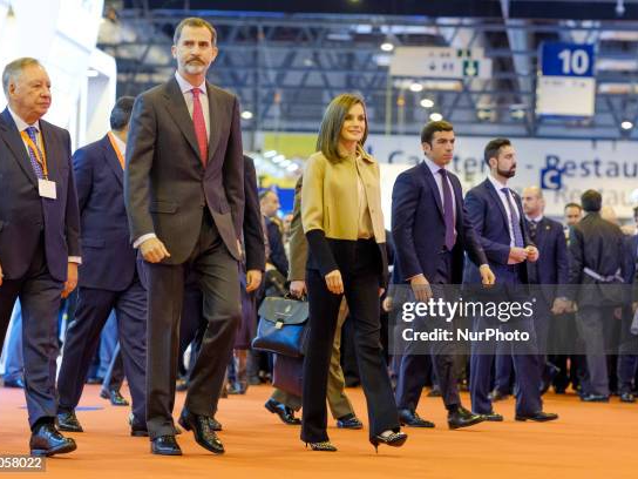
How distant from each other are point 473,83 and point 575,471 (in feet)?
89.2

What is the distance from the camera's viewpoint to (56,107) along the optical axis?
9.45 meters

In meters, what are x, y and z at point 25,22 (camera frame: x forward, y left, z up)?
(8.86, 2.06, 1.51)

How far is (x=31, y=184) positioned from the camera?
485 cm

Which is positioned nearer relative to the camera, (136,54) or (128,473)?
(128,473)

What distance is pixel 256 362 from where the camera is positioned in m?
11.6

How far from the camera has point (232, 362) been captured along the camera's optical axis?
1002 cm

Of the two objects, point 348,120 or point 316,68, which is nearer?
point 348,120

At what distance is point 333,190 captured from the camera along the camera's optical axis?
513cm

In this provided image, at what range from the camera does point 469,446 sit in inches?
228

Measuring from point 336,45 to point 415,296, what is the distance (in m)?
22.3

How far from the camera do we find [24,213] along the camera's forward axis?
484 centimetres

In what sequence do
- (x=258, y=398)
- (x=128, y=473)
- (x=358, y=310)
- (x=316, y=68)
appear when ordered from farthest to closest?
1. (x=316, y=68)
2. (x=258, y=398)
3. (x=358, y=310)
4. (x=128, y=473)

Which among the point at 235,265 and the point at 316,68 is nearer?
the point at 235,265

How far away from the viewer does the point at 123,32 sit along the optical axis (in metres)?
27.1

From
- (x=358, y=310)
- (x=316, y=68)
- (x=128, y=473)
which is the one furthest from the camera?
(x=316, y=68)

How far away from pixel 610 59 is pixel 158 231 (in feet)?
80.6

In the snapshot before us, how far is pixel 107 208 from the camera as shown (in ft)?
19.8

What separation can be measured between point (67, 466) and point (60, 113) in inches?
217

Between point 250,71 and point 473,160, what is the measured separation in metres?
6.76

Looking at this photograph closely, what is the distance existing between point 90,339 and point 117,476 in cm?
179

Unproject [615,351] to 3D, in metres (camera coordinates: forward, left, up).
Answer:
(11.20, -2.62, -0.99)

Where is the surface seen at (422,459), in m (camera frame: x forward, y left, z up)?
(5.10, -0.42, -0.89)
